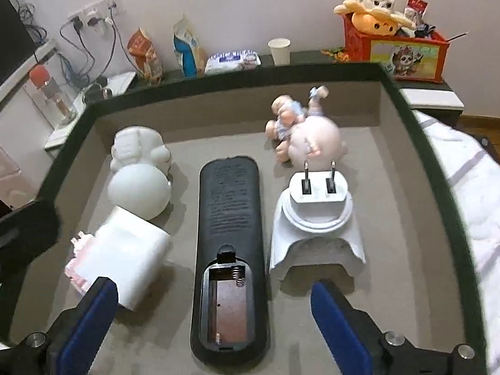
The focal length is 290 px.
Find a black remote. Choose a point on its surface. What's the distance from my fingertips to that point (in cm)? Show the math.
Where the fingertips would meet: pixel (215, 285), depth ≈ 12.9 cm
Black remote: pixel (229, 333), depth ≈ 14.6 cm
Forward = object depth − fingertip depth = 14.6 − 12.9 = 1.7 cm
Right of the fingertips ≈ 0.8 cm
Down from the fingertips ≈ 3.3 cm
Distance = √(forward² + right² + down²) = √(1.7² + 0.8² + 3.3²) = 3.8 cm
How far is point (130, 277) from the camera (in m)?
0.15
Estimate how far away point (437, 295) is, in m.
0.12
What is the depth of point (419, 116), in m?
0.21
